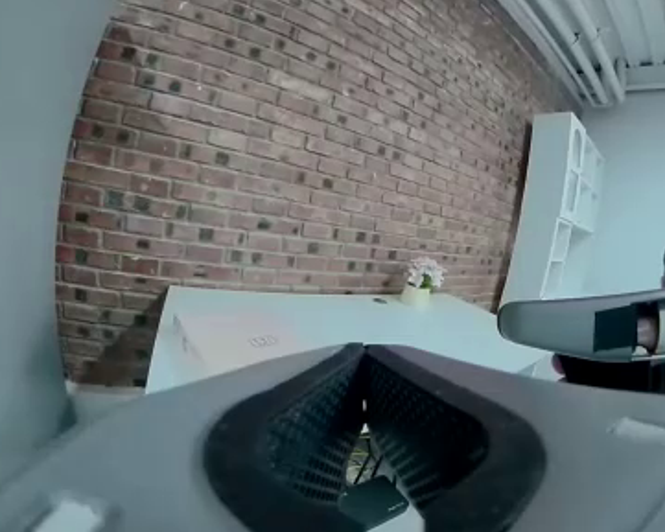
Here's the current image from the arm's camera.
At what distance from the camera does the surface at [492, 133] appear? Around 49.7 inches.
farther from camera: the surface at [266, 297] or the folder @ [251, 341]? The surface at [266, 297], I'd say.
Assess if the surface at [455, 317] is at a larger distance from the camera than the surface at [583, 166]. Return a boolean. false
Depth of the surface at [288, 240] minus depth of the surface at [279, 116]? Just about 5.6 inches.
